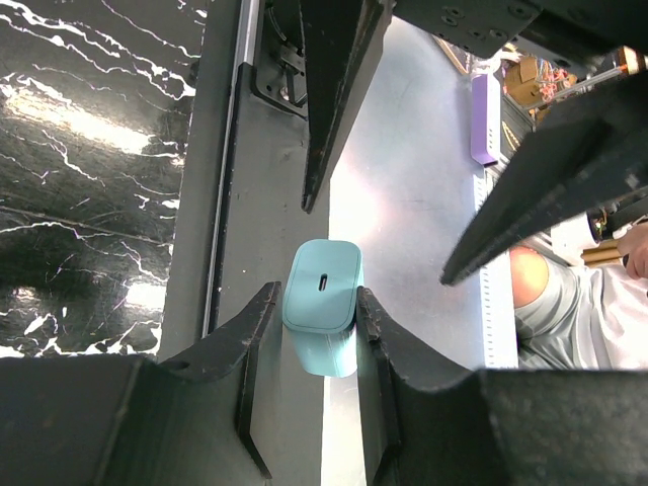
the surface at [418, 248] vs the surface at [392, 442] closest: The surface at [392, 442].
lens-to-surface at [518, 342] distance: 982 mm.
foreground pick, the surface at [305, 149] vs the surface at [71, 249]: The surface at [71, 249].
farther one between the surface at [143, 310] and the surface at [413, 127]: The surface at [413, 127].
distance from the surface at [413, 127] to the surface at [518, 342]: 677 mm.
the surface at [305, 149] / the surface at [392, 442] distance: 383 mm.
the surface at [418, 248] → the surface at [143, 310] length: 364 mm.
